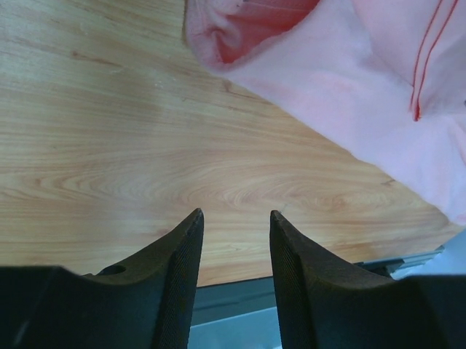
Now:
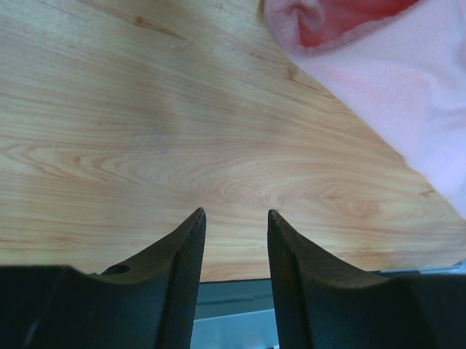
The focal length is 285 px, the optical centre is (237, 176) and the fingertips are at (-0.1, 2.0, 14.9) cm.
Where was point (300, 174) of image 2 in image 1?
[258, 176]
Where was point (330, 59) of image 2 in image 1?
[246, 72]
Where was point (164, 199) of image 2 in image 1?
[130, 211]
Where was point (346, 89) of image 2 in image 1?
[277, 96]
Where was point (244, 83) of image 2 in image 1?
[184, 99]
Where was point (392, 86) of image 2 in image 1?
[318, 91]
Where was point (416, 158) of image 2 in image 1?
[359, 150]
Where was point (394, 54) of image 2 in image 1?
[304, 63]
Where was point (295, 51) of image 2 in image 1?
[215, 67]
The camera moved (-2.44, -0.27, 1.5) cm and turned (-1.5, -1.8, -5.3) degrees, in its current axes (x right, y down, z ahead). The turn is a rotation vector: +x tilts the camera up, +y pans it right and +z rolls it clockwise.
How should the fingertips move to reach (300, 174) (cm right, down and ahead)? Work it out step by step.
In image 1: (258, 176)
Lens distortion: small
With the camera's turn undone = (258, 176) rotated by (1.5, 1.8, 5.3) degrees = (267, 171)
Disparity in x = 267 - 300 = -33 px
Pixels from centre = 267 - 237 = 30 px
Depth = (focal length · move right - pixels from centre · move ahead) / disparity = (285 · (-2.44) - 30 · 1.5) / (-33) = (-695.4 - 45) / (-33) = -740.4 / (-33) = 22.4 cm
Right of the camera = (x - centre x) · depth / focal length = (300 - 237) · 22.4 / 285 = 5.0 cm
Down from the camera = (y - centre y) · depth / focal length = (174 - 176) · 22.4 / 285 = -0.2 cm
From the fingertips = (right, down, depth) - fingertips = (5.0, -0.2, 22.4) - (-0.1, 2.0, 14.9) = (5.1, -2.2, 7.5) cm
Between the fingers? no
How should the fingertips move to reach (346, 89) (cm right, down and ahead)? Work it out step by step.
In image 1: (277, 96)
Lens distortion: small
With the camera's turn undone = (277, 96) rotated by (1.5, 1.8, 5.3) degrees = (294, 92)
Disparity in x = 294 - 346 = -52 px
Pixels from centre = 294 - 237 = 57 px
Depth = (focal length · move right - pixels from centre · move ahead) / disparity = (285 · (-2.44) - 57 · 1.5) / (-52) = (-695.4 - 85.5) / (-52) = -780.9 / (-52) = 15.0 cm
Right of the camera = (x - centre x) · depth / focal length = (346 - 237) · 15.0 / 285 = 5.7 cm
Down from the camera = (y - centre y) · depth / focal length = (89 - 176) · 15.0 / 285 = -4.6 cm
From the fingertips = (right, down, depth) - fingertips = (5.7, -4.6, 15.0) - (-0.1, 2.0, 14.9) = (5.8, -6.6, 0.1) cm
Between the fingers? no
